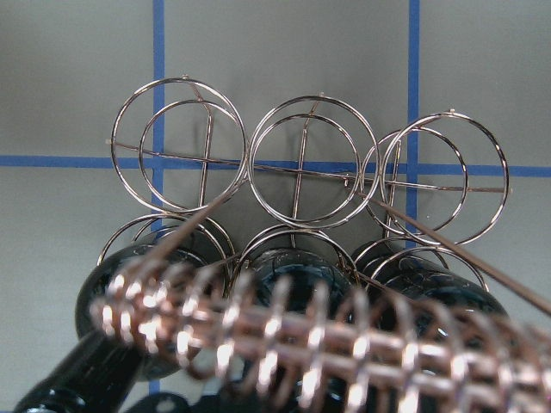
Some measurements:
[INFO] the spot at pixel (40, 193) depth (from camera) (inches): 14.4
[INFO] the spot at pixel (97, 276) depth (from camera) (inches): 8.4
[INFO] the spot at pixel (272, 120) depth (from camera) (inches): 14.4
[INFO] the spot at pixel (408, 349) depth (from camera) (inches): 5.0
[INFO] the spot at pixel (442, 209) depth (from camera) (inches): 14.7
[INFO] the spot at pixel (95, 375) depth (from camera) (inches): 5.2
